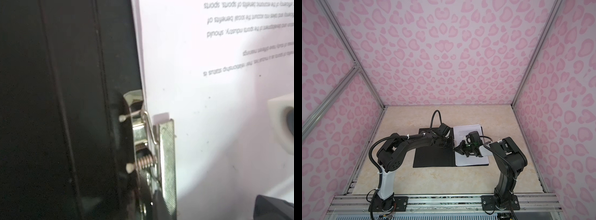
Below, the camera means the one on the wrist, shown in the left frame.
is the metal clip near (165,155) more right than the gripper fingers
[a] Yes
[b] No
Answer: [a] Yes
